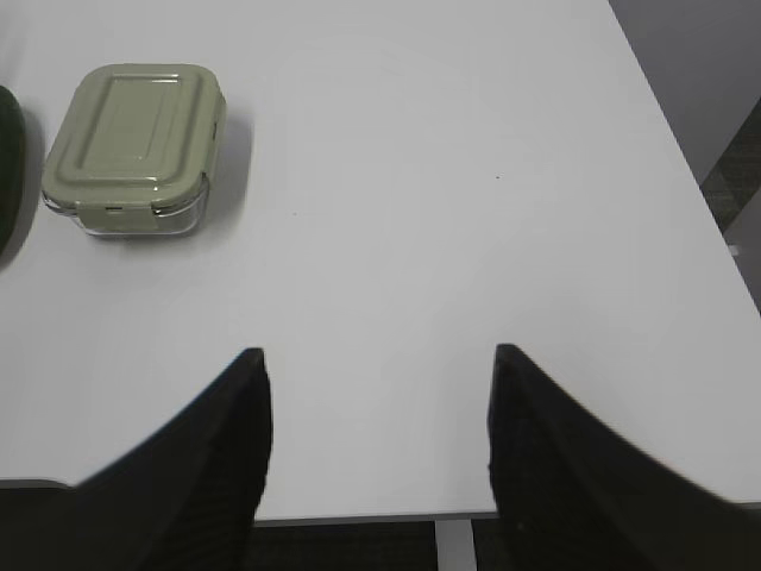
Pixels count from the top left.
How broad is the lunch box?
0.101 metres.
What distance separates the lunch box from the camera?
0.385 metres.
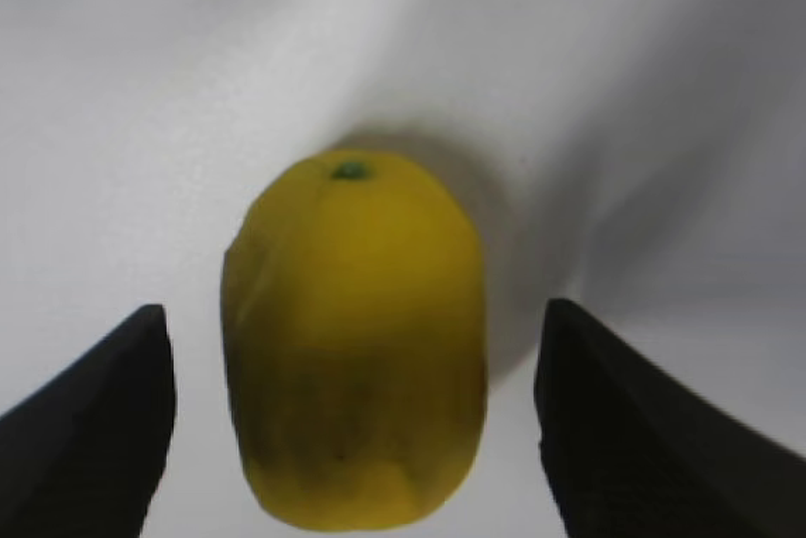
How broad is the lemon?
0.042 metres.
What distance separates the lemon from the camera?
0.099 metres.
